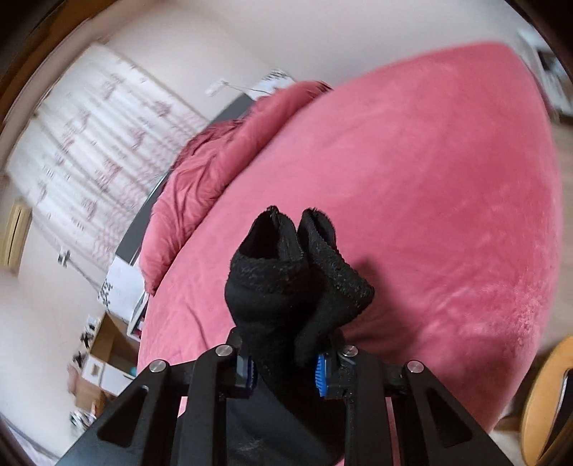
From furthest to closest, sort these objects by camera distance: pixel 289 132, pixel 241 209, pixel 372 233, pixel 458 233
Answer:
pixel 289 132
pixel 241 209
pixel 372 233
pixel 458 233

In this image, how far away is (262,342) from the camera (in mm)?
75

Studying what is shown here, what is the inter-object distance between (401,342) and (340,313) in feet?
0.458

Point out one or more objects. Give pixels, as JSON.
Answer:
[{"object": "round wooden stool", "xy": [548, 402]}, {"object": "pants", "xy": [290, 273]}]

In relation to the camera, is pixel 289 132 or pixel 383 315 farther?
pixel 289 132

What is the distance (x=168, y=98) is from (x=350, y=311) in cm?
214.5

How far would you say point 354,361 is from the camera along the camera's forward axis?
0.230 ft

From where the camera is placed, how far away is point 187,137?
1591mm

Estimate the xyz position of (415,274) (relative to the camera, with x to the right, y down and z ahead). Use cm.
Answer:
(13.2, 2.5, 19.5)

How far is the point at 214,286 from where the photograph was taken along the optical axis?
1.628 feet

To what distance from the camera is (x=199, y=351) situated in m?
0.376

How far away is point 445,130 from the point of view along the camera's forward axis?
0.837 ft

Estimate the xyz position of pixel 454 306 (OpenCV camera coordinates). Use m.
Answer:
(0.150, 0.049, 0.148)

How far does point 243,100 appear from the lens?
64.84 inches

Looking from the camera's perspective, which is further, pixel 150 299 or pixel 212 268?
pixel 150 299

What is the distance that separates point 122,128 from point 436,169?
2114mm

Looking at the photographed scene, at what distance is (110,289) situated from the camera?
5.041 feet

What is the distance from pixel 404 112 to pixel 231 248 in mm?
536
